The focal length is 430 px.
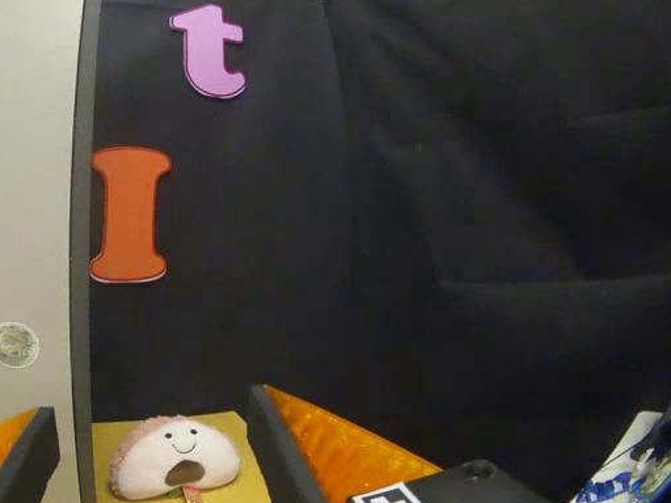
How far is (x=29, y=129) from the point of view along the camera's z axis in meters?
0.25

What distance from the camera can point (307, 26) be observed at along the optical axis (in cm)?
106.3

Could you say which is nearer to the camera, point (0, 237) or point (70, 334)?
point (0, 237)

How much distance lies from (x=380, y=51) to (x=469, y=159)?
417mm

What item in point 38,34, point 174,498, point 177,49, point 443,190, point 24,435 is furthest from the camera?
point 443,190

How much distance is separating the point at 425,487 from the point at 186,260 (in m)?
0.86

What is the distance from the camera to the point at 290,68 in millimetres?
1021

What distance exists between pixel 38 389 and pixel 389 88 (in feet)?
3.54

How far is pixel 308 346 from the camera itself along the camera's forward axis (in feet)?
3.64

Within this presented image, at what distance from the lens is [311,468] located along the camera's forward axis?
0.10 meters

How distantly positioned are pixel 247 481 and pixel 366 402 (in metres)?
0.52

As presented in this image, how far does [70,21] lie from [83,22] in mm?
13

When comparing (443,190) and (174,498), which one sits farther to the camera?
(443,190)

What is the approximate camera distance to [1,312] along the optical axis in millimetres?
252

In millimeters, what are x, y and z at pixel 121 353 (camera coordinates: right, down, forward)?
(-448, 264, 802)

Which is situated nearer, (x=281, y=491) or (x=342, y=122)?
(x=281, y=491)

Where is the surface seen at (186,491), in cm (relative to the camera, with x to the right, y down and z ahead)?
(-18.0, 43.5, 53.5)

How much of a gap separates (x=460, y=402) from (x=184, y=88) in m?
1.07

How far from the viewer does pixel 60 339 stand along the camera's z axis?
0.934ft

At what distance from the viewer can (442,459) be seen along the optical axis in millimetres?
970

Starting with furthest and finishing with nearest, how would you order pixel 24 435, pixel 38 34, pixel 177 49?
pixel 177 49
pixel 38 34
pixel 24 435

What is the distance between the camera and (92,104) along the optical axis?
0.941 ft

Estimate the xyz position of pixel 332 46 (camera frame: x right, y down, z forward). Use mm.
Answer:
(48, -669, 1123)
